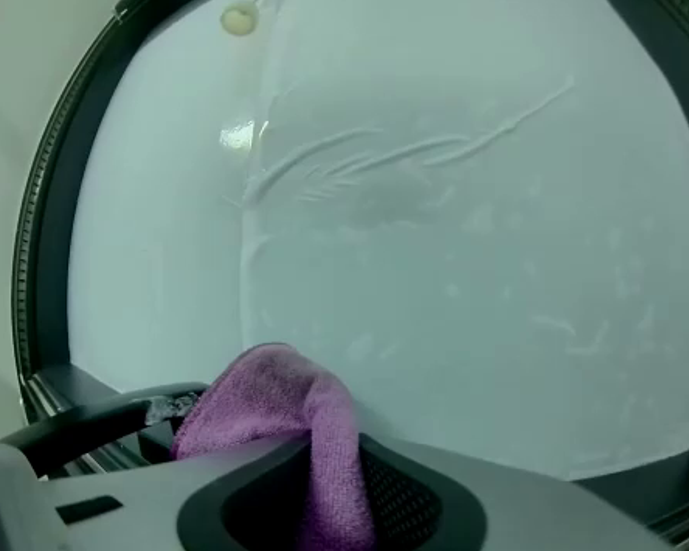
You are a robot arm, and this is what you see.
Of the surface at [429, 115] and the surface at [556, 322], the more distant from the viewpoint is the surface at [429, 115].
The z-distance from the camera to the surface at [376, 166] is 0.136 m.
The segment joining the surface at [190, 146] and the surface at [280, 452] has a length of 0.246 m.
